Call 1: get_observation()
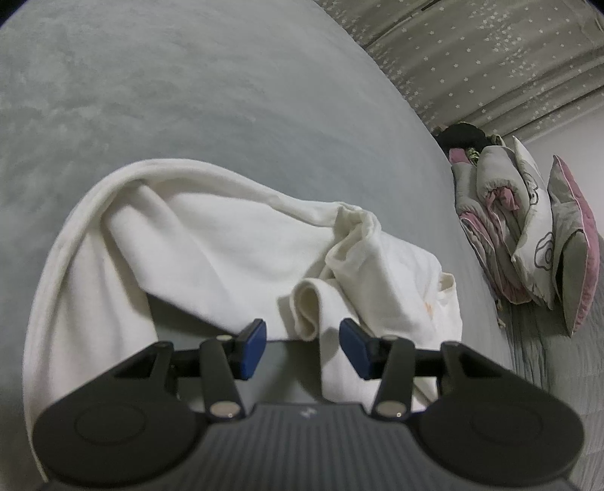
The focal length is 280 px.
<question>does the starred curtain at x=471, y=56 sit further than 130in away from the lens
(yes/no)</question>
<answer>no</answer>
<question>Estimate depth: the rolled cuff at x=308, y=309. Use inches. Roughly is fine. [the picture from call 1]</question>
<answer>7in</answer>
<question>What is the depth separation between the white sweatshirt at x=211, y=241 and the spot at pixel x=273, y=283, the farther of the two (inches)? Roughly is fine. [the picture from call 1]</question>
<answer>1in</answer>
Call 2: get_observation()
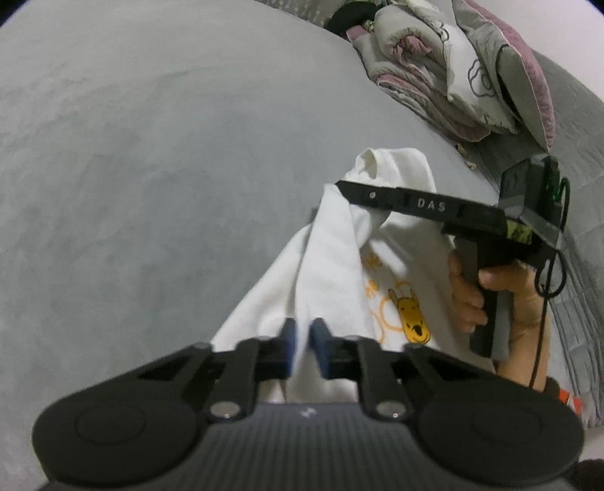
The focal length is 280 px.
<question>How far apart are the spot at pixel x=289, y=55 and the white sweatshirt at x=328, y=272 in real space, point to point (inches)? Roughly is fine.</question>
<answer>22in</answer>
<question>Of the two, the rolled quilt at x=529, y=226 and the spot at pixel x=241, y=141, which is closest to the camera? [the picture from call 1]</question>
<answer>the spot at pixel x=241, y=141</answer>
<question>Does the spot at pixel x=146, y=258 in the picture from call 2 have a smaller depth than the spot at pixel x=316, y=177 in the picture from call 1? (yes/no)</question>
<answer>yes</answer>
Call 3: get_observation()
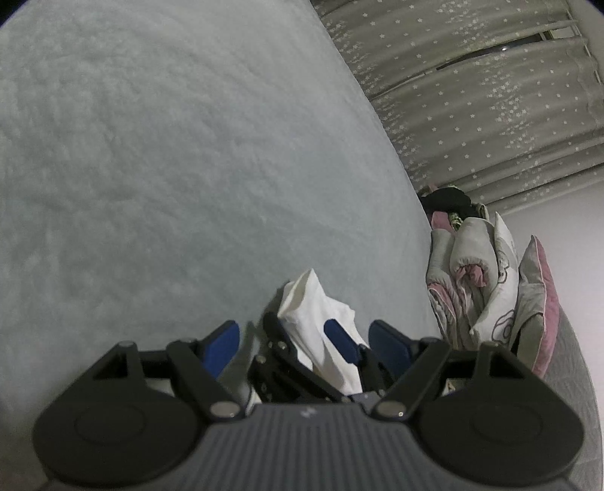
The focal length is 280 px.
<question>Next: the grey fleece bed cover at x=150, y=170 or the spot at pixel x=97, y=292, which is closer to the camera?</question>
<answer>the spot at pixel x=97, y=292</answer>
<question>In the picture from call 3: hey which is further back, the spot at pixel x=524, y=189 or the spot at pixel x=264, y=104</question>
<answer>the spot at pixel x=524, y=189</answer>
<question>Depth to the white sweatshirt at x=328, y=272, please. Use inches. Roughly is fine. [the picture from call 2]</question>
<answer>7in</answer>
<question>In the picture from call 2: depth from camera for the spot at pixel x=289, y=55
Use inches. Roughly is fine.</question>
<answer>20in</answer>
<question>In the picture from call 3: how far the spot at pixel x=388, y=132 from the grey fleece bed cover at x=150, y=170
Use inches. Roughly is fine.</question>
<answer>92in</answer>
